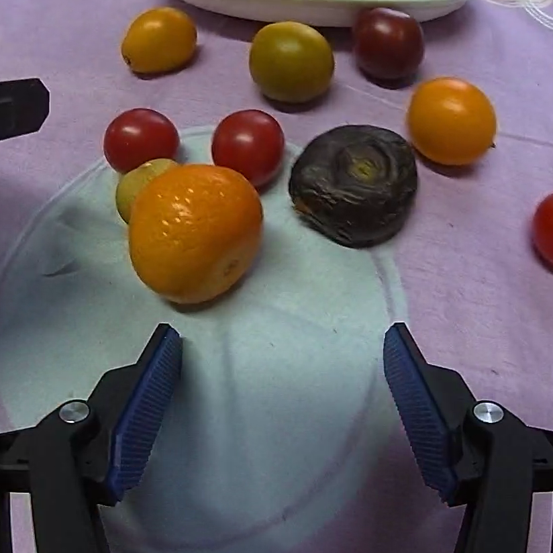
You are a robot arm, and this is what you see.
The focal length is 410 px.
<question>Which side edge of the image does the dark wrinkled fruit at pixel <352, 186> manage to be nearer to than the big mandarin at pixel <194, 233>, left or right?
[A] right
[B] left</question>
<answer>[A] right</answer>
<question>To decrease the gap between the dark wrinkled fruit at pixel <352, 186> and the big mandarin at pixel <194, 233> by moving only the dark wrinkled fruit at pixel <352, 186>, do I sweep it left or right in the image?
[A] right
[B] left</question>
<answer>[B] left</answer>
